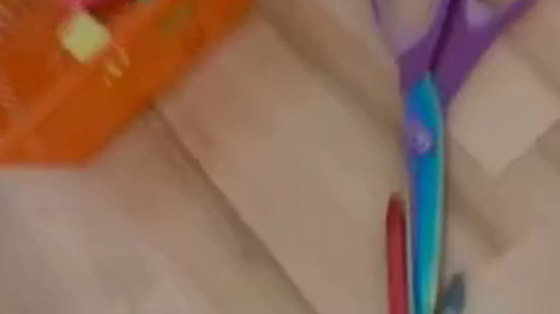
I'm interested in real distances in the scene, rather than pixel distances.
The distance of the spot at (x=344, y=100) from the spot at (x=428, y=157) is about five centimetres.
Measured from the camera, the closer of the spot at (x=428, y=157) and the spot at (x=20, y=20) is the spot at (x=428, y=157).
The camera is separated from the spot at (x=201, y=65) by thirty-two centimetres.
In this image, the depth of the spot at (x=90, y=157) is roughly thirty-four centimetres.
